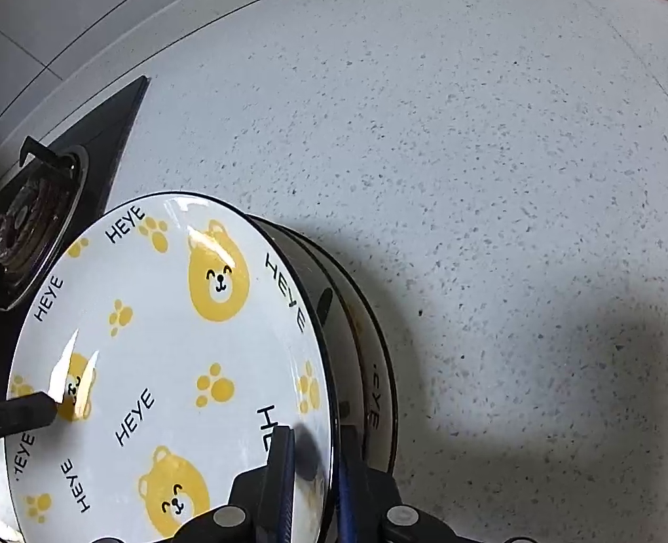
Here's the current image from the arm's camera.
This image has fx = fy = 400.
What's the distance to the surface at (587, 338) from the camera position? About 0.152 metres
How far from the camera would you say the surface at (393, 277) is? About 0.198 metres
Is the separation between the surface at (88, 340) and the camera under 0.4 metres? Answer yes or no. Yes
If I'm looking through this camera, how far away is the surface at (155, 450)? About 0.161 metres
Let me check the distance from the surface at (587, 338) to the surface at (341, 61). About 0.253 metres
